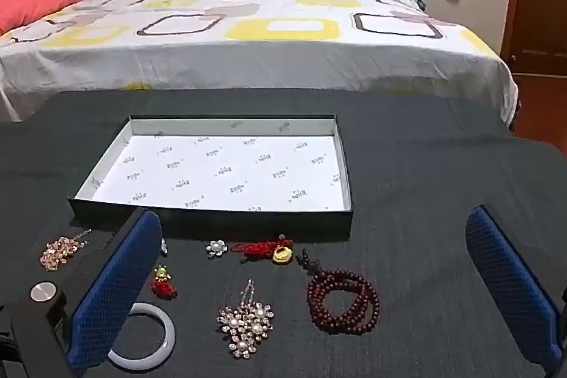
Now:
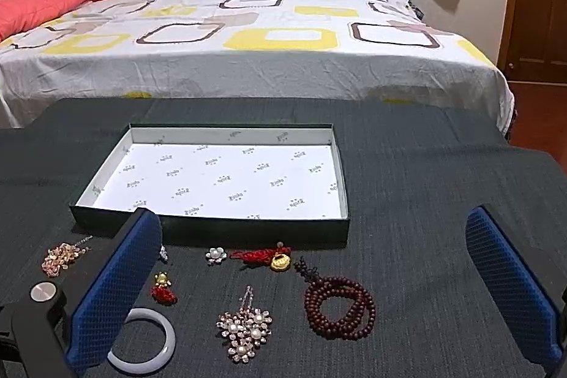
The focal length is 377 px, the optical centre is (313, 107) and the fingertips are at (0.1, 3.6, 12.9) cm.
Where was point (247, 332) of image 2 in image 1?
[248, 327]
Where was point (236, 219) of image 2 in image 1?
[237, 211]
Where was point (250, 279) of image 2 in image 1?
[251, 272]
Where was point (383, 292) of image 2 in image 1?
[387, 285]
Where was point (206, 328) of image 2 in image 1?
[207, 322]
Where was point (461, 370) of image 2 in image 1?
[466, 364]
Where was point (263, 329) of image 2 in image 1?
[264, 323]
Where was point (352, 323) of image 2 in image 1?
[355, 317]
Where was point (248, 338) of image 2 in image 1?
[249, 333]
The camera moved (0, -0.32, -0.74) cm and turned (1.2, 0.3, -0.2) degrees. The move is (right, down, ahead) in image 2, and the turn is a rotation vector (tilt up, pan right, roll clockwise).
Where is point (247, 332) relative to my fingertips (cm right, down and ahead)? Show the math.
Same point in image 1: (248, 327)
Lens distortion: too large to triangulate
Depth: about 27.8 cm
Right of the camera: about -5.7 cm
Down from the camera: about 19.3 cm
Offset = (right, down, depth) - fingertips = (-5.7, 19.3, 27.8) - (0.1, 3.6, 12.9) = (-5.8, 15.7, 14.9) cm
Between the fingers? no
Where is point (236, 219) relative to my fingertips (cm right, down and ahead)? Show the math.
Same point in image 1: (237, 211)
Lens distortion: small
Corrected for the turn = (237, 211) rotated by (-1.2, -0.3, 0.2) degrees = (234, 219)
Parallax in x = 234 - 236 = -2 px, too small to triangulate
Depth: about 37.1 cm
Right of the camera: about -8.0 cm
Down from the camera: about 11.6 cm
Offset = (right, down, depth) - fingertips = (-8.0, 11.6, 37.1) - (0.1, 3.6, 12.9) = (-8.1, 8.0, 24.2) cm
Between the fingers? no
